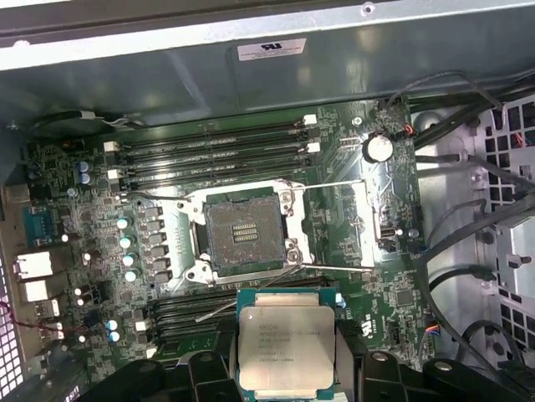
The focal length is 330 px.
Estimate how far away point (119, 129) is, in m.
0.253
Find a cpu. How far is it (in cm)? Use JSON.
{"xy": [287, 343], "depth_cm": 14.3}
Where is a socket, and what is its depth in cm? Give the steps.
Pixel: (246, 235)
Endpoints: (193, 238), (302, 225)
Apparent size = sqrt((302 - 193)^2 + (238 - 225)^2) = 110 px
Real size: about 8.6 cm
Distance = focal length * real size / apparent size = 330 * 8.6 / 110 = 25.8 cm
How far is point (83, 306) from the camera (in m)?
0.260
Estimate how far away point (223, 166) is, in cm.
26.0
